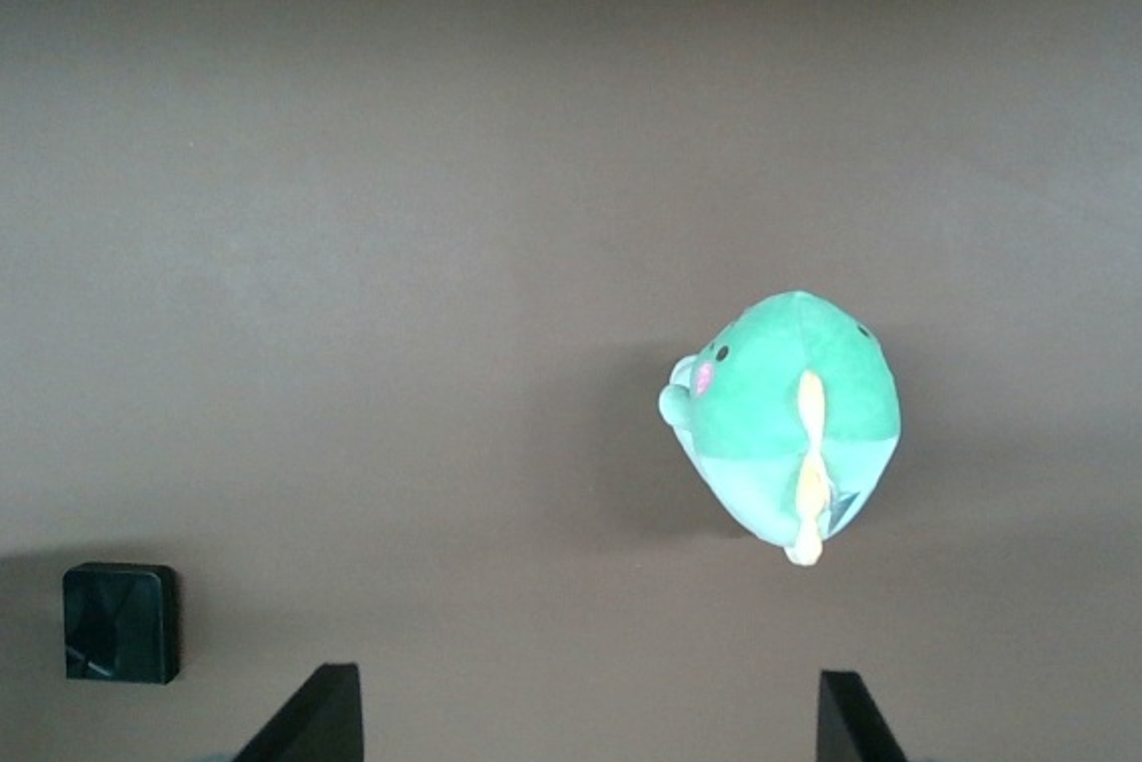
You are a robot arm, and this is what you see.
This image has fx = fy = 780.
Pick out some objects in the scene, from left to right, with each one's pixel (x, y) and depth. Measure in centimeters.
black square box: [121, 620]; 54.8 cm
teal plush toy: [791, 417]; 35.7 cm

